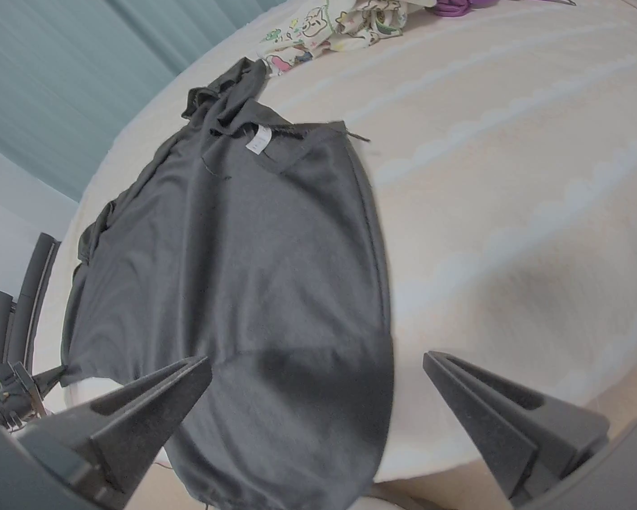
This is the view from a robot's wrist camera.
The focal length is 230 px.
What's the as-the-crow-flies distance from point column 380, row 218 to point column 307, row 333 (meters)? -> 0.076
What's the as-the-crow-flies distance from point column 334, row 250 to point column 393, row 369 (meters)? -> 0.069
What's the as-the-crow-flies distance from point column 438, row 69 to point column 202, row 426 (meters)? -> 0.335
